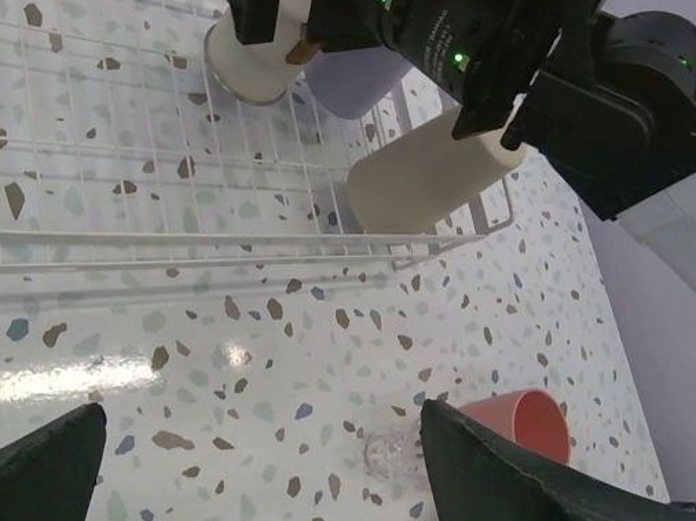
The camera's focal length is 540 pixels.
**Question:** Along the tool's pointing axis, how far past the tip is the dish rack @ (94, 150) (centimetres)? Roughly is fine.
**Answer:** 29 cm.

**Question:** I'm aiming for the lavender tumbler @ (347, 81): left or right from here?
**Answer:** Right.

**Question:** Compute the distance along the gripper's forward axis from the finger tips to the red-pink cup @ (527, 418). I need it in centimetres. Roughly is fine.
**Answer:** 17 cm.

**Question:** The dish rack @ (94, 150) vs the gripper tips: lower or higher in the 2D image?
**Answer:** Higher.

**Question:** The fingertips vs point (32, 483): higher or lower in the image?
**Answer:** Higher.

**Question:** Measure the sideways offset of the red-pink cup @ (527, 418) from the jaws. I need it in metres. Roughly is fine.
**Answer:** Right: 0.22 m.

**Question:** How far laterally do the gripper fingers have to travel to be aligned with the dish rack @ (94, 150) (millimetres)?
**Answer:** Left: 141 mm.

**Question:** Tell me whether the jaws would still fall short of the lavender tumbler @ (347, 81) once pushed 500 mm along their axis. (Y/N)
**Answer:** N.

